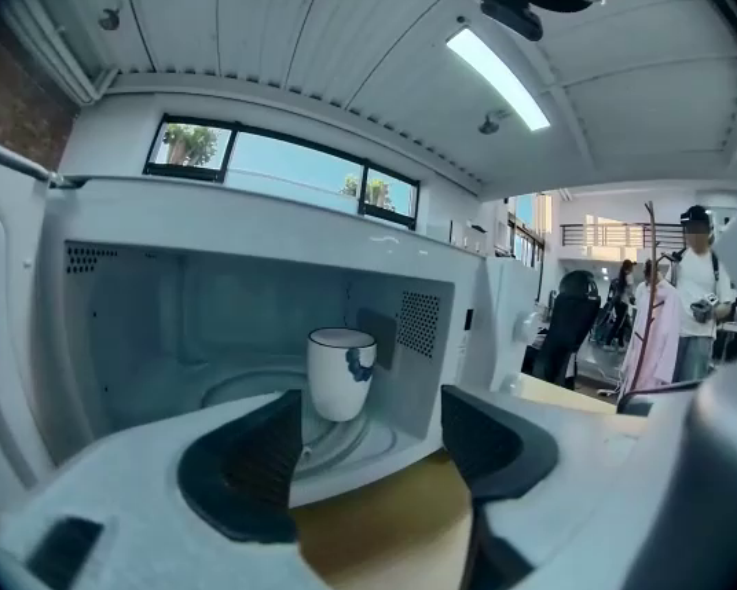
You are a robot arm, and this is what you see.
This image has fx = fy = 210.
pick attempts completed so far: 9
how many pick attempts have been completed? 9 attempts
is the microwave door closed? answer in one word no
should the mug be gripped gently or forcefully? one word gently
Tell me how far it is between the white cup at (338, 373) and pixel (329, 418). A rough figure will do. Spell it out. Six centimetres
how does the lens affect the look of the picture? it's a wide, fisheye-like view that makes straight edges look curved.
